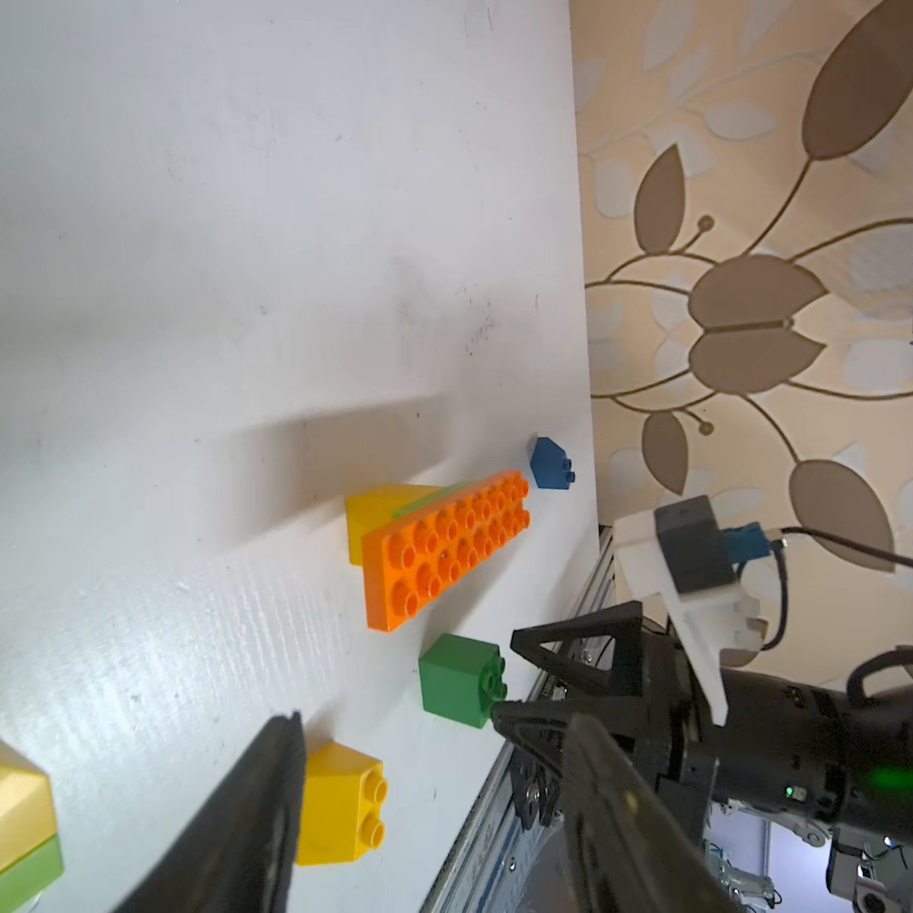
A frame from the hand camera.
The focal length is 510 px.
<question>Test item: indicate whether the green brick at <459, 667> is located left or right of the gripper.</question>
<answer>Right.</answer>
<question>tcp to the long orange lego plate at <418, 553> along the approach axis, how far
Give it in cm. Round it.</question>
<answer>The long orange lego plate at <418, 553> is 9 centimeters ahead.</answer>
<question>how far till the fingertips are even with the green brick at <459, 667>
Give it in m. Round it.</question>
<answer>It's 0.14 meters.</answer>
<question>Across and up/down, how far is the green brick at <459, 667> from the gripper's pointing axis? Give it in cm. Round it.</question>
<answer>Aligning the claw with the green brick at <459, 667> in the tool frame takes 1 centimeter right and 14 centimeters down.</answer>
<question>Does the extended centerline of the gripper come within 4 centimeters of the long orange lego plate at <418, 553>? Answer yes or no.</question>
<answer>Yes.</answer>
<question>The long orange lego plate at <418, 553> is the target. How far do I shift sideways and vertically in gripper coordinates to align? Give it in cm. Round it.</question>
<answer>In the tool frame, pointing the fingers straight at the long orange lego plate at <418, 553> calls for a shift of 1 centimeter left and 3 centimeters down.</answer>
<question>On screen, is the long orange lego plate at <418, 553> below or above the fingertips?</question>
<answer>The long orange lego plate at <418, 553> appears above the fingertips in the photo.</answer>
